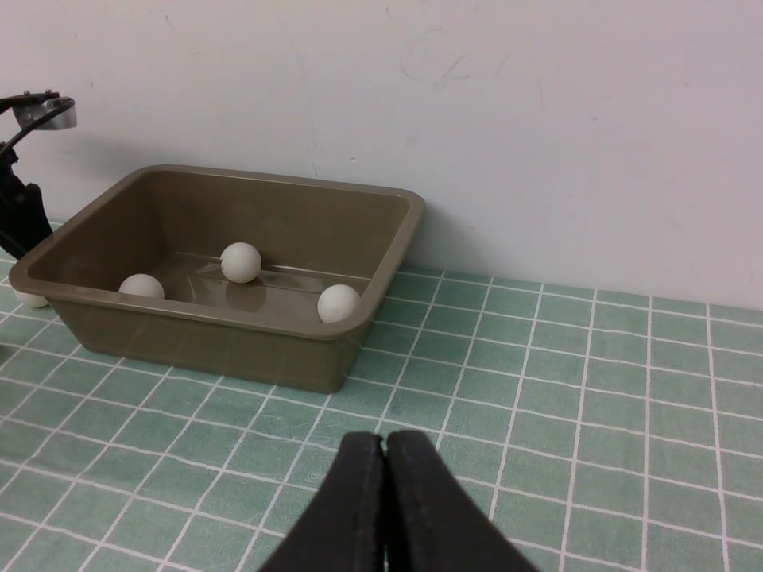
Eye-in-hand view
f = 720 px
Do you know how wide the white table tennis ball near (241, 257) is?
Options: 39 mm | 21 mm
39 mm

